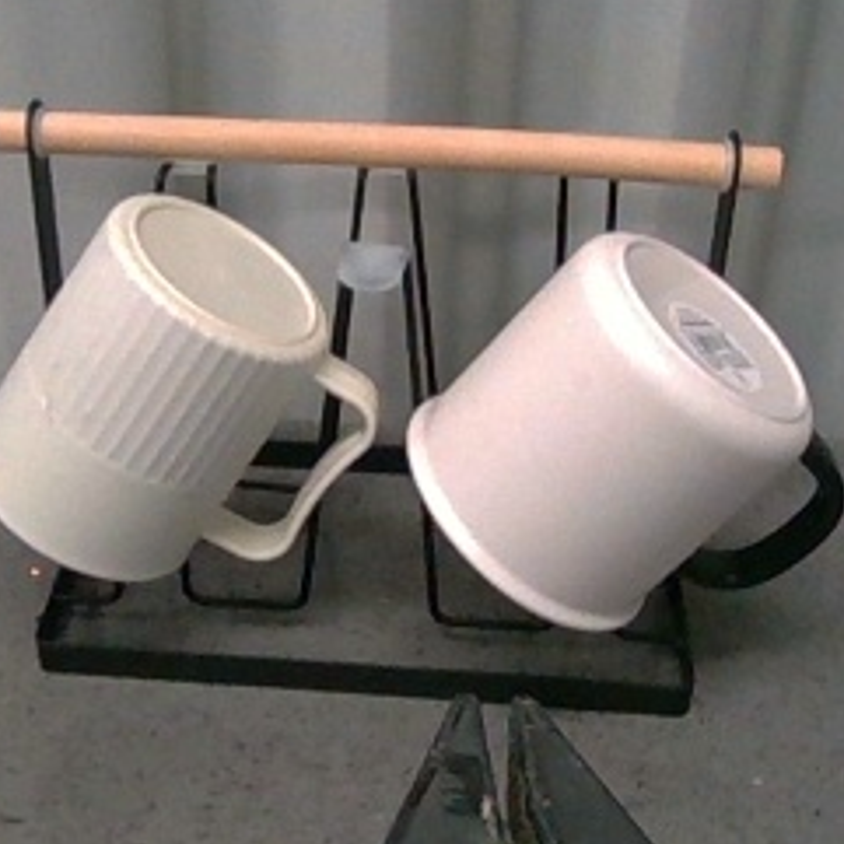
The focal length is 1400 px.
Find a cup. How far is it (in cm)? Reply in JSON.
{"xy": [169, 358], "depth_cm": 39.5}
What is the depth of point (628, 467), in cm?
38.8
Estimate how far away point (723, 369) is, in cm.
38.9
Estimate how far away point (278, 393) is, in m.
0.417
